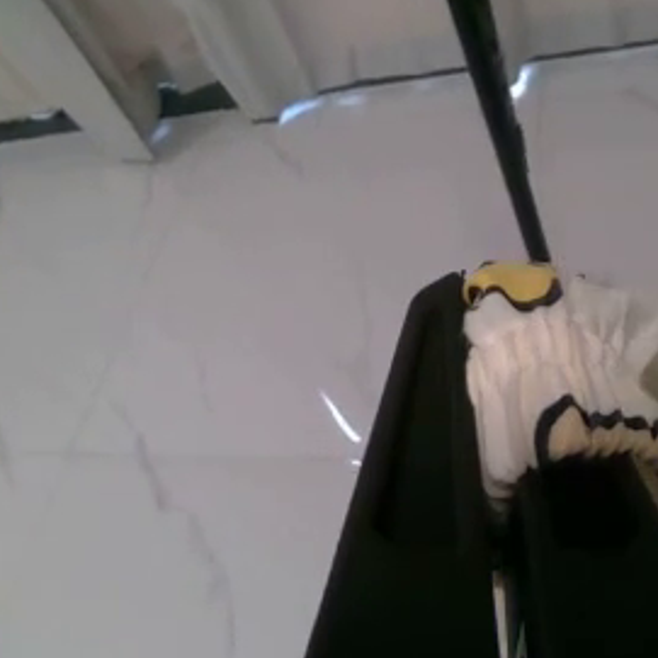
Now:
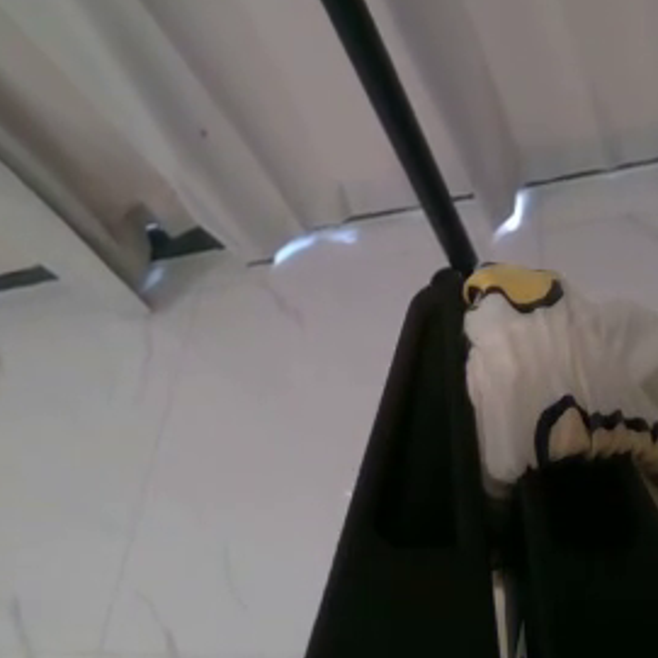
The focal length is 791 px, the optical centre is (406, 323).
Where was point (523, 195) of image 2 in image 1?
[529, 68]
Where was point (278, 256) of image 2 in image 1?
[284, 115]
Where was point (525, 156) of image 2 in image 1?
[535, 28]
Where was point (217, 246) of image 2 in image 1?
[226, 104]
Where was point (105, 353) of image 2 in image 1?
[106, 196]
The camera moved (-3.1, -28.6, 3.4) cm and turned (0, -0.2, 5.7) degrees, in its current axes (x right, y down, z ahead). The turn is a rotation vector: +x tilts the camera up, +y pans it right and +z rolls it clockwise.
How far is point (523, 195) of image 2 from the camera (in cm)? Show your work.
Match in image 1: (529, 68)
Lens distortion: small
With the camera's turn undone = (529, 68) rotated by (0, 0.2, -5.7) degrees = (506, 57)
Parallax in y = 57 - 195 = -138 px
Pixels from centre = 57 - 323 = -266 px
Depth = (focal length · move down - pixels from centre · move ahead) / parallax = (791 · (-28.6) - (-266) · 3.4) / (-138) = (-22622.6 - (-904.4)) / (-138) = -21718.2 / (-138) = 157.4 cm
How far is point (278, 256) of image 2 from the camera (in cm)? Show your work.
Match in image 1: (284, 115)
Lens distortion: small
With the camera's turn undone = (284, 115) rotated by (0, 0.2, -5.7) degrees = (267, 128)
Parallax in y = 128 - 256 = -128 px
Pixels from centre = 128 - 323 = -195 px
Depth = (focal length · move down - pixels from centre · move ahead) / parallax = (791 · (-28.6) - (-195) · 3.4) / (-128) = (-22622.6 - (-663)) / (-128) = -21959.6 / (-128) = 171.6 cm
